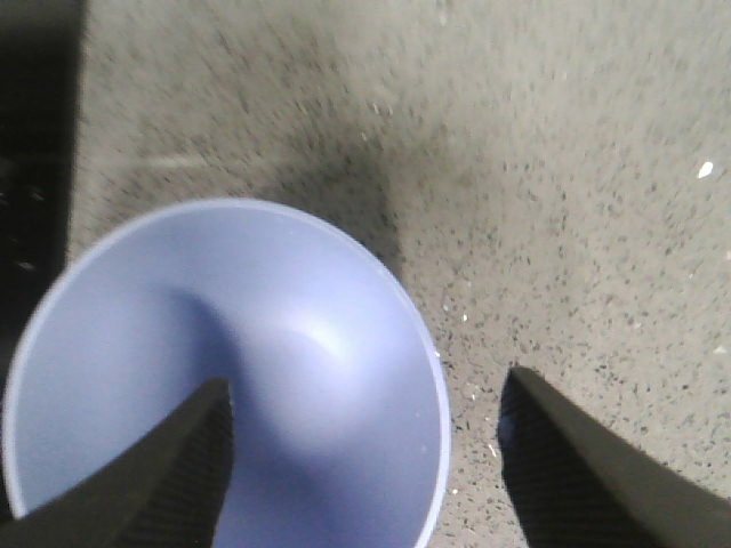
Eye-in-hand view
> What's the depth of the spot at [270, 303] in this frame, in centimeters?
24.3 cm
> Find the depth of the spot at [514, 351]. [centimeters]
24.3 cm
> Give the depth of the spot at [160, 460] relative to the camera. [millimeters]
82 mm
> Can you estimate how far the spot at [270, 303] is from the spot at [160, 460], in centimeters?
16.2 cm
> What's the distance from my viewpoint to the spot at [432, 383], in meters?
0.178 m
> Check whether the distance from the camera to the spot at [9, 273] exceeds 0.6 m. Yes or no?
no
